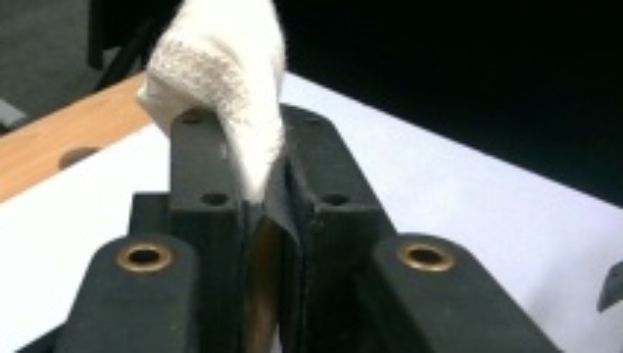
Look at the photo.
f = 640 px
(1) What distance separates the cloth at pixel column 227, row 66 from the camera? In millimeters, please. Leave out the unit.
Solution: 110
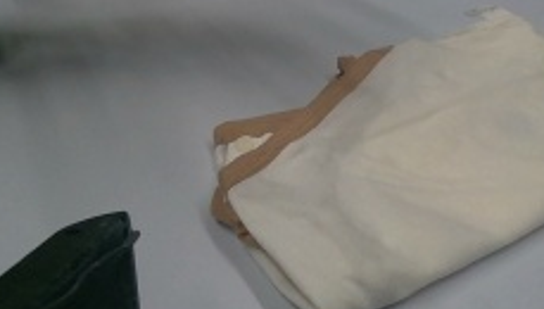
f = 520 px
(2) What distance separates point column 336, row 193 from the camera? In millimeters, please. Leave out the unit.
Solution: 193
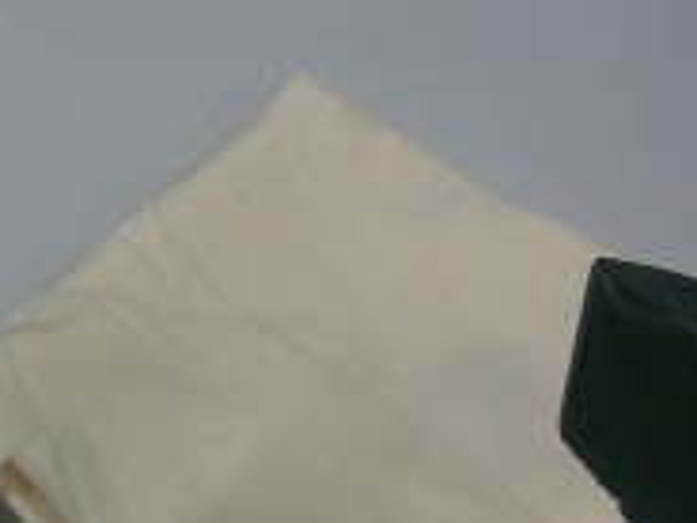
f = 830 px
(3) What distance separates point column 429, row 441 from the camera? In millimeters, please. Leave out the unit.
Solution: 172
